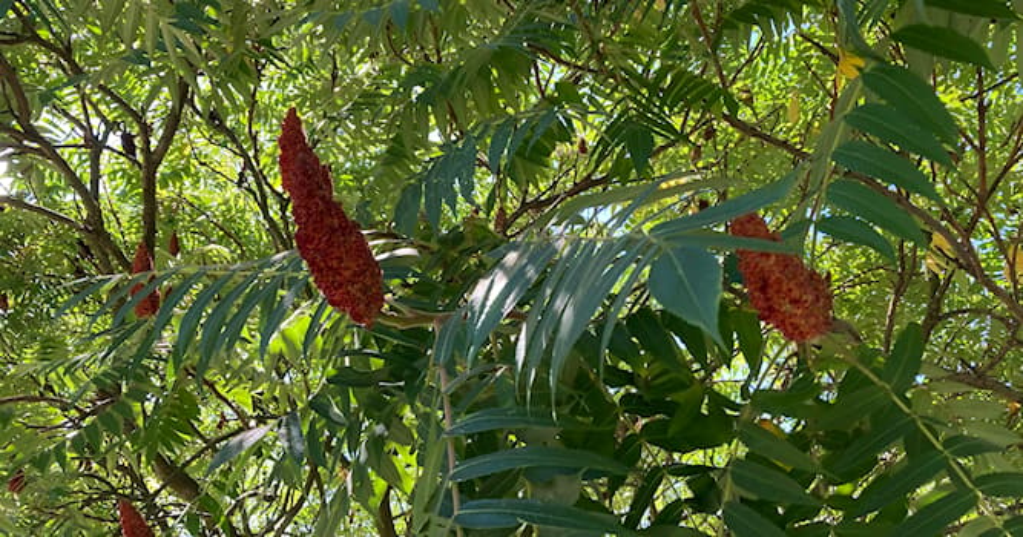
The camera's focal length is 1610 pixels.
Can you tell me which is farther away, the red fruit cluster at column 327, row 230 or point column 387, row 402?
point column 387, row 402

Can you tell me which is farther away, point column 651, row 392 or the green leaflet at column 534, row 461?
point column 651, row 392

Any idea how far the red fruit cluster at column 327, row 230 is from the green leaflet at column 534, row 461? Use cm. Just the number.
24.9

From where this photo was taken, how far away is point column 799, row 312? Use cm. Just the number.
103.6

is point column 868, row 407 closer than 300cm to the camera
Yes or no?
yes

